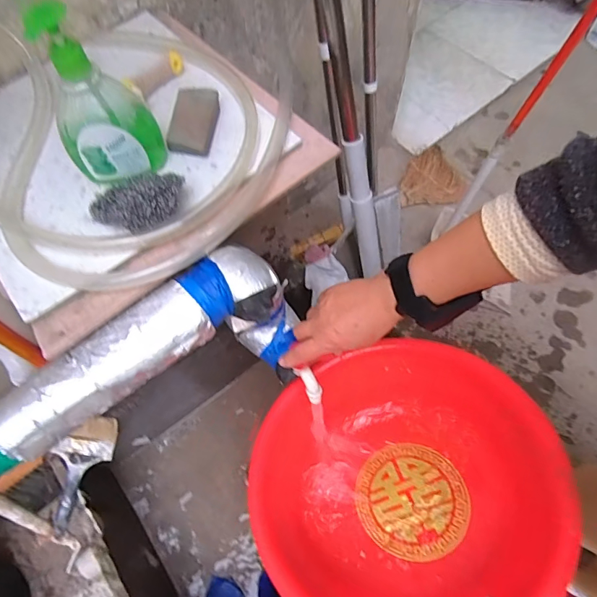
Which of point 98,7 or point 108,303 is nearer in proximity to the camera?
point 108,303

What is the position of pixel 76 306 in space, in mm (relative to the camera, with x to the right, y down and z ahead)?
(-229, 8, 412)

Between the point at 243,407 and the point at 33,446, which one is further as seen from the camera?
the point at 243,407

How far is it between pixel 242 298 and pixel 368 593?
1.355 ft

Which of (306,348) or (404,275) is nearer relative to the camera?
(404,275)

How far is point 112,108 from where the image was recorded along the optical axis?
399 mm

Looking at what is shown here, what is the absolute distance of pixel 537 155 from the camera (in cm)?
140.7

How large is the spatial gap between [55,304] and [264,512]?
1.257ft

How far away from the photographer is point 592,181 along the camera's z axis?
288mm

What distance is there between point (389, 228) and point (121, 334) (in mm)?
670

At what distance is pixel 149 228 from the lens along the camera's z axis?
0.414 metres

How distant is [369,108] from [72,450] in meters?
0.786

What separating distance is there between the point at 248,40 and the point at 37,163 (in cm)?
46.9

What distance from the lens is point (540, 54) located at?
1.535m

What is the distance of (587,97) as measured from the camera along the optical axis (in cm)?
152.8

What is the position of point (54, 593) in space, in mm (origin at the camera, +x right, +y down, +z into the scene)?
(-563, 681, 899)

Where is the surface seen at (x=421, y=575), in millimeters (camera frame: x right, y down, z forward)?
(158, 358, 530)

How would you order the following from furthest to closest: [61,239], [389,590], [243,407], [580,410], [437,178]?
[437,178], [580,410], [243,407], [389,590], [61,239]

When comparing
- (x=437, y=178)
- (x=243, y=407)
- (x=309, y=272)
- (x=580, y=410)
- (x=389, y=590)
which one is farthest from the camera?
(x=437, y=178)

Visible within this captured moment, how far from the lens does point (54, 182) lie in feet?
1.551

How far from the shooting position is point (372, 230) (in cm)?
73.8

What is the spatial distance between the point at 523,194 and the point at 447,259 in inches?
3.31

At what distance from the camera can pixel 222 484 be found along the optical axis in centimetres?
78.4
